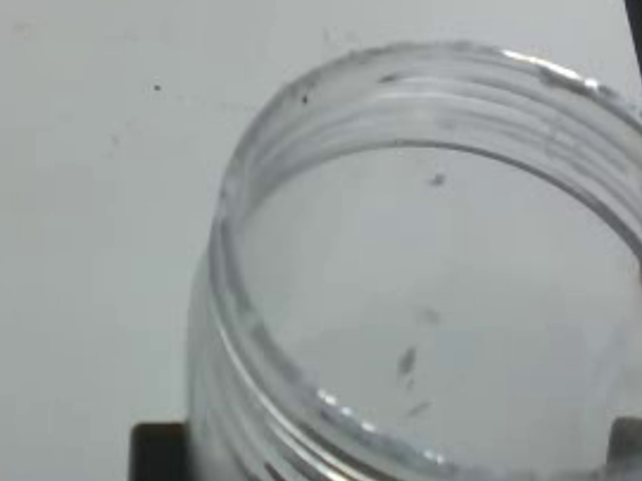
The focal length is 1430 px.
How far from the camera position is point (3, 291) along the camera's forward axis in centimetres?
54.6

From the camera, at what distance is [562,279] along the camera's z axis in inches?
7.54

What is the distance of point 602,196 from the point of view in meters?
0.189

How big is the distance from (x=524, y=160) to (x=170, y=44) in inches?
17.97

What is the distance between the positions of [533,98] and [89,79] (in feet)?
1.474

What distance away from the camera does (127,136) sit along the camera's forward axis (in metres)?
0.598

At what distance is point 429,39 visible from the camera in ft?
2.136

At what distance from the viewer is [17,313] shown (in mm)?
540

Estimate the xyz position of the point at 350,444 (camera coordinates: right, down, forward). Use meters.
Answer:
(0.003, 0.021, 0.151)

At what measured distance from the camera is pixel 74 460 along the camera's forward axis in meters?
0.501

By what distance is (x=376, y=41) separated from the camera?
635 millimetres

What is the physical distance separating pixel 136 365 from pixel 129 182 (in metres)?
0.090

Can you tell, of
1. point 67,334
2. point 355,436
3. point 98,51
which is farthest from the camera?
point 98,51

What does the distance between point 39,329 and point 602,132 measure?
0.378 m

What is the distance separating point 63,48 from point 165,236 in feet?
0.380

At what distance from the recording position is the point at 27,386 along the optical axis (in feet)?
1.706

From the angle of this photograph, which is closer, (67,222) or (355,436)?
(355,436)

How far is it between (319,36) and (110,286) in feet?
0.521

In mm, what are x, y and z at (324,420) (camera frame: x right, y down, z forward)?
(0, 19, 152)

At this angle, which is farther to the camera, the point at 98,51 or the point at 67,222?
the point at 98,51

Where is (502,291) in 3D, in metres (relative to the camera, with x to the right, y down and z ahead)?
(0.024, 0.007, 0.193)

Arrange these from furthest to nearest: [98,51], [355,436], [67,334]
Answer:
[98,51] → [67,334] → [355,436]
